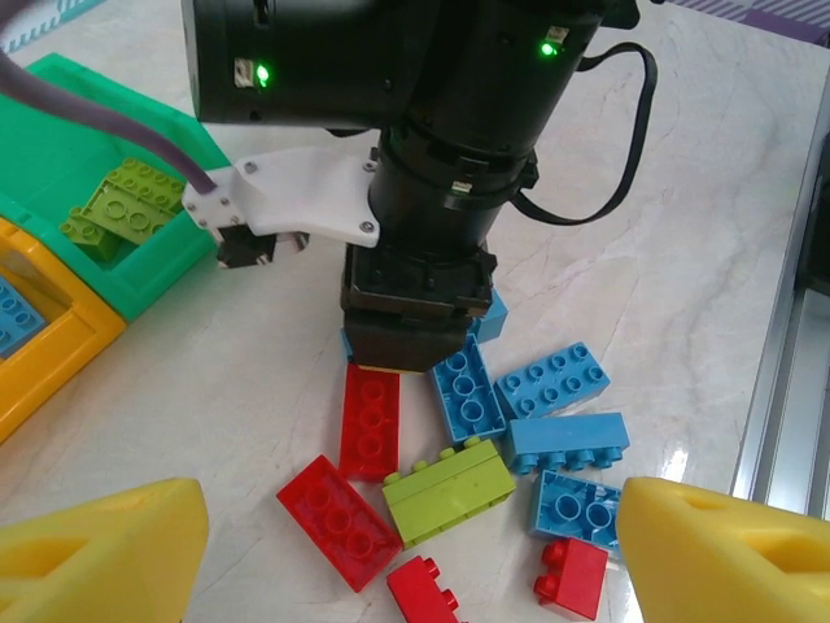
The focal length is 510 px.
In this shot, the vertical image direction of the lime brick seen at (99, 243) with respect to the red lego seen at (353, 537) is up.
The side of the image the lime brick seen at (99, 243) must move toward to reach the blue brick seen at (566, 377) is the right.
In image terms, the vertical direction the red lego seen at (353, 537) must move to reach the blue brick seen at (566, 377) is up.
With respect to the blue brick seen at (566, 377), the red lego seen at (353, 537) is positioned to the left in the frame.
